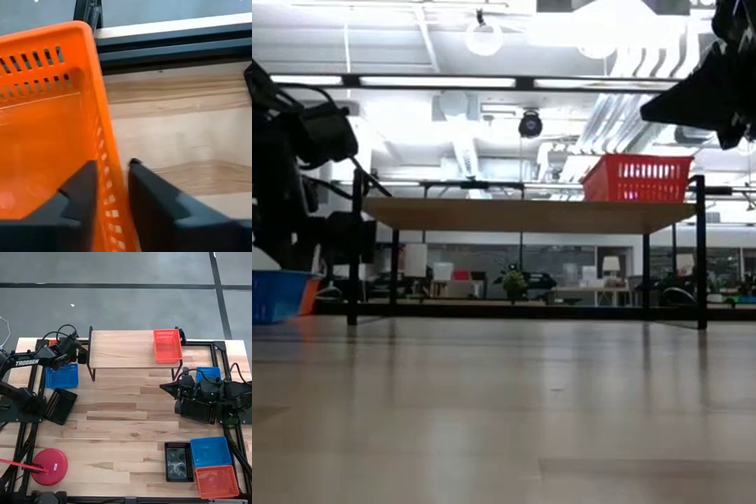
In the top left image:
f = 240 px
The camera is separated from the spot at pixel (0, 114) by 6.2 inches.
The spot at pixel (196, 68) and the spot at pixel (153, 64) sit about 1.3 inches from each other.
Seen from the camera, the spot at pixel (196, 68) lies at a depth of 7.4 inches.
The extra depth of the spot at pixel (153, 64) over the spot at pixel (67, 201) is 4.9 inches.
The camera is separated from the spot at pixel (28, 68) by 5.5 inches.
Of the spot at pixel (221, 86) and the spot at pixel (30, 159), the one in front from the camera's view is the spot at pixel (30, 159).
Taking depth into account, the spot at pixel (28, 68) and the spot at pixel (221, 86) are 5.3 inches apart.
